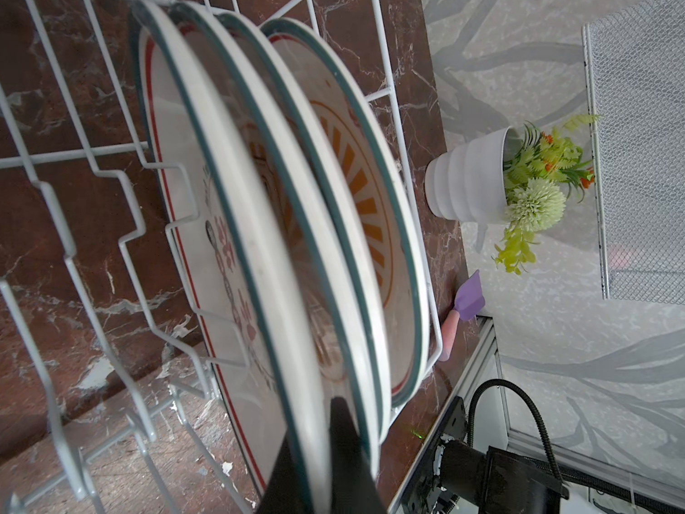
The white flowerpot sits 42.5 cm from the camera.
To fit around the white flowerpot, the fingers should spread 11.3 cm.
